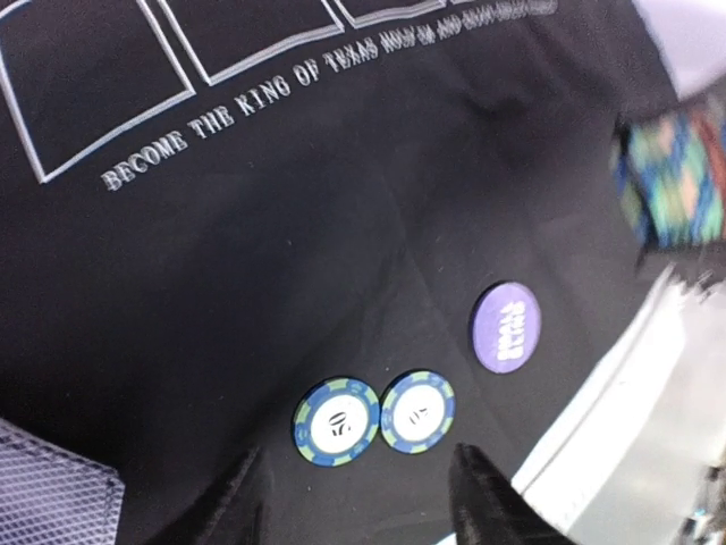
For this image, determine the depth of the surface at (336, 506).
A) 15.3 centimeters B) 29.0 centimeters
A
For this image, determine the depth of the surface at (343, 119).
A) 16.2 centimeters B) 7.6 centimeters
A
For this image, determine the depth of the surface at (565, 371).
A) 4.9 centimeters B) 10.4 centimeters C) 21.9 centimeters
C
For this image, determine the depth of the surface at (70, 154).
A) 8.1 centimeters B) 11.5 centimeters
B
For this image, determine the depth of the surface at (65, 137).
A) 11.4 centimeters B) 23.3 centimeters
A
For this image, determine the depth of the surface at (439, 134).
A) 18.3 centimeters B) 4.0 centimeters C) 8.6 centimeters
A
